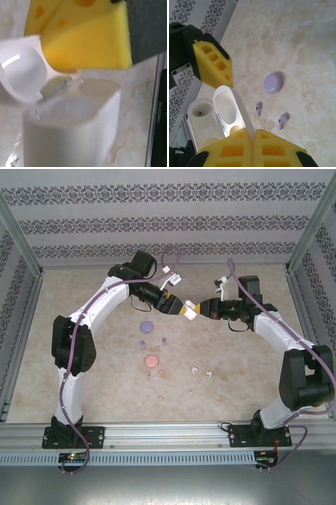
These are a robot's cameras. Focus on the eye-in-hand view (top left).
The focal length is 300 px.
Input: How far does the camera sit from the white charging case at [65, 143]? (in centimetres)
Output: 9.7 cm
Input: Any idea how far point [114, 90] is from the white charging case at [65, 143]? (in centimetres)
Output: 3.2 cm
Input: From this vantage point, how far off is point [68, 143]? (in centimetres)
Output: 9.7 cm
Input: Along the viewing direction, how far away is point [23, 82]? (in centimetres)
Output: 10.0 cm
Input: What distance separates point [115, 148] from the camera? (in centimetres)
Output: 43.3 cm
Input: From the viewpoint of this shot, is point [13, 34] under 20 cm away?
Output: no
